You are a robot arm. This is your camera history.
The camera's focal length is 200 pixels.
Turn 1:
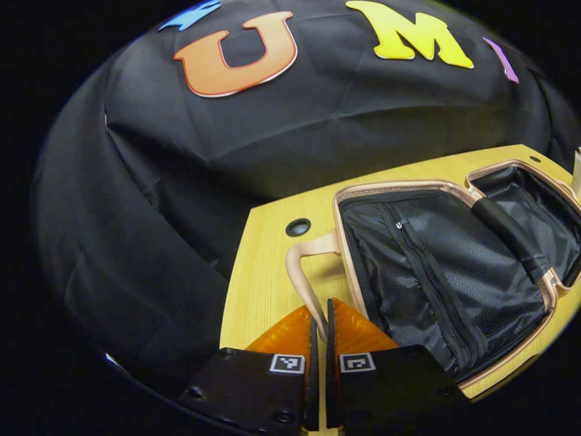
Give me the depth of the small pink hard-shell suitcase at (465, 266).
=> Roughly 0.132 metres
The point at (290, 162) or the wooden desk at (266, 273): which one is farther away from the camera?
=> The point at (290, 162)
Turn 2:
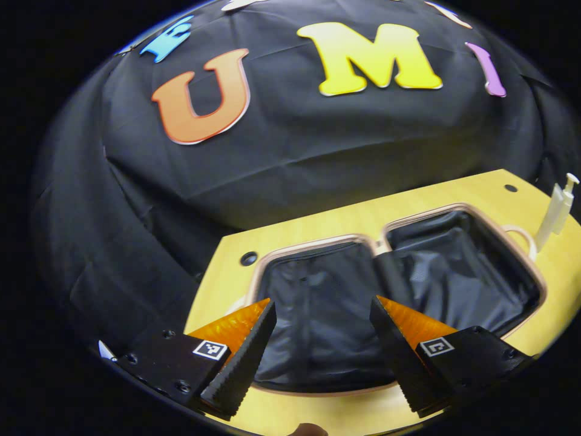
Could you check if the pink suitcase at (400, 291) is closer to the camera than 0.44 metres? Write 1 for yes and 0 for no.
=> 1
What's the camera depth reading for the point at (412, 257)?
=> Roughly 0.281 metres
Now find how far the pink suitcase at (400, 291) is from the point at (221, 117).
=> Roughly 0.526 metres
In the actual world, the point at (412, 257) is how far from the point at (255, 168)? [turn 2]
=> Roughly 0.409 metres
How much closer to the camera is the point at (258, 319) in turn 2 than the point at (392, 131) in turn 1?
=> 0.240 metres
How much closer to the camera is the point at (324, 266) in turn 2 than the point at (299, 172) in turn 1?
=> 0.123 metres
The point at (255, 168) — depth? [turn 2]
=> Roughly 0.455 metres
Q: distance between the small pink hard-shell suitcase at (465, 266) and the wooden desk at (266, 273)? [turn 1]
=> Roughly 0.272 metres
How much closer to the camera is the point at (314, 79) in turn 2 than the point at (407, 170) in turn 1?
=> 0.071 metres
